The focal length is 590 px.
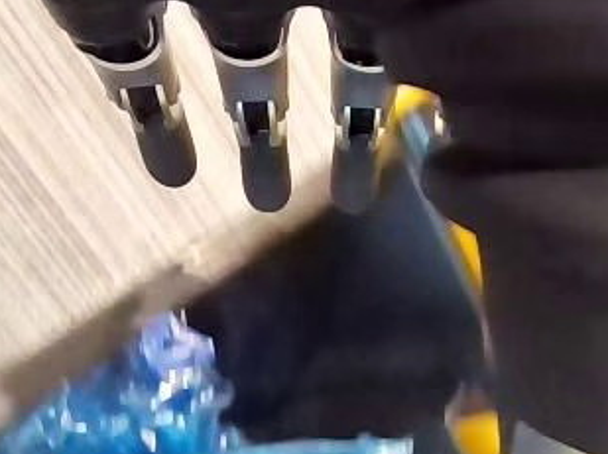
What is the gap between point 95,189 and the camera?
50.3 cm

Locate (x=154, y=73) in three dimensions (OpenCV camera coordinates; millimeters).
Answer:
(-34, -35, 148)

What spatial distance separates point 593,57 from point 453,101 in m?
0.016

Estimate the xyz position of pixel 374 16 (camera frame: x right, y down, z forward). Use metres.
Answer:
(0.009, -0.025, 0.072)

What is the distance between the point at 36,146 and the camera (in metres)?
0.487

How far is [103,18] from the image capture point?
107mm

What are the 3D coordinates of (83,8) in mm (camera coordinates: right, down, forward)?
(-34, -34, 102)

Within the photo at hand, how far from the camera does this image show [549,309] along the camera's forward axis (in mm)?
64

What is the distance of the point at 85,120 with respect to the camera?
20.06 inches

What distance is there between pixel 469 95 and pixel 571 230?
17mm

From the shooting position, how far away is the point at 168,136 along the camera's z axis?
0.170m

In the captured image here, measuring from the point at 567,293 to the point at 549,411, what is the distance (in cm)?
1.8

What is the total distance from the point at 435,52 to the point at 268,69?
92 mm

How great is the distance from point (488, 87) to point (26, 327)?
1.518 ft

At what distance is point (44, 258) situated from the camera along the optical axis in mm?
473

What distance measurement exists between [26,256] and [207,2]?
1.396 ft

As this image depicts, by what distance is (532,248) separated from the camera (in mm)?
61

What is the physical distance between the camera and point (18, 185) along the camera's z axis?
1.559ft
